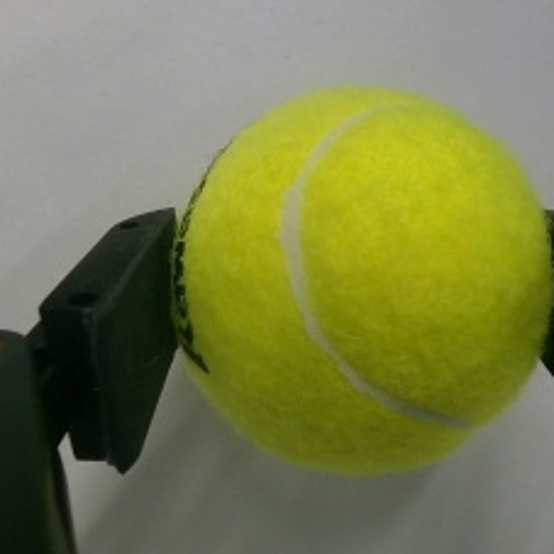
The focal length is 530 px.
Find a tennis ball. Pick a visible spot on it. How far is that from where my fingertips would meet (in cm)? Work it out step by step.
Where the fingertips would meet: pixel (342, 270), depth: about 10.8 cm
Tennis ball: pixel (364, 272), depth: about 7.7 cm
Ahead = object depth - fingertip depth = 7.7 - 10.8 = -3.1 cm
Right of the fingertips: about 0.2 cm
Down from the fingertips: about 0.2 cm
Distance = sqrt(ahead^2 + right^2 + down^2) = sqrt((-3.1)^2 + 0.2^2 + 0.2^2) = 3.1 cm
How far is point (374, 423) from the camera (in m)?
0.084
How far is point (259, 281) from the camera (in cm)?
8.1
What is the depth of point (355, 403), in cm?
8.3
